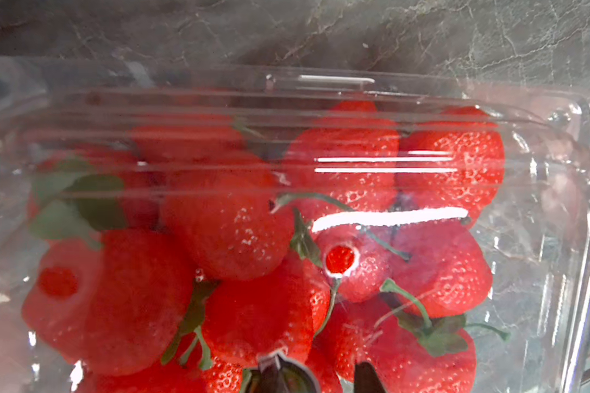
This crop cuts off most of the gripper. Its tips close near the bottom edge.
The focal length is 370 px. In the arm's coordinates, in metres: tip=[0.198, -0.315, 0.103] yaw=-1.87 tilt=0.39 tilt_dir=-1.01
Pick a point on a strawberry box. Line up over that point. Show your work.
Strawberry box: at (161, 226)
Where the gripper would land: (299, 325)
Error right in the image ≈ -0.040 m
Error up in the image ≈ 0.033 m
Image right, in the arm's axes = (cos(yaw), sin(yaw)) = (cos(-1.87), sin(-1.87)) = (-0.295, -0.956)
Image up, in the arm's axes = (-sin(yaw), cos(yaw)) = (0.956, -0.295)
Move = error right * image right + error up * image up = -0.040 * (-0.295, -0.956) + 0.033 * (0.956, -0.295) = (0.043, 0.029) m
Goal = tip + move = (0.198, -0.315) + (0.043, 0.029) = (0.241, -0.286) m
Length of the move = sqrt(0.043^2 + 0.029^2) = 0.052 m
Lined up before moving (within 0.02 m)? 0.052 >= 0.02, so no
